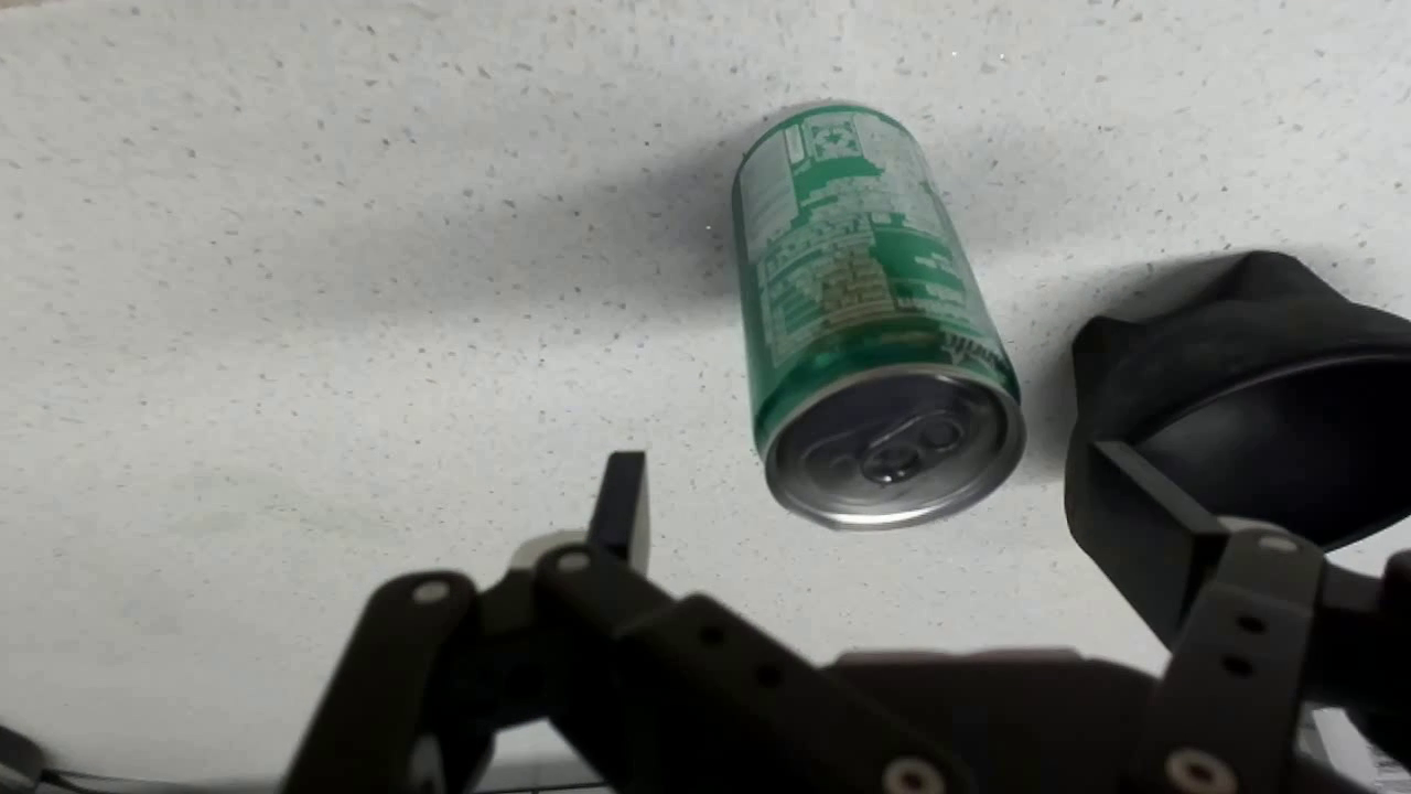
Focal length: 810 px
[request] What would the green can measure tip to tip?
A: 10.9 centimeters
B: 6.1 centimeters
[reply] A
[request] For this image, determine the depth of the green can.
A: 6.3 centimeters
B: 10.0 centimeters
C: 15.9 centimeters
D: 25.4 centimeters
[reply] C
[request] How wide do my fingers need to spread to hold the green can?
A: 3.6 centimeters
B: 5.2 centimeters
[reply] B
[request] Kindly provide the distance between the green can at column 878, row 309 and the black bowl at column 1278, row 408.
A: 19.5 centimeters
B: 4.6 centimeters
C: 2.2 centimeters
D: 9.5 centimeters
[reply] A
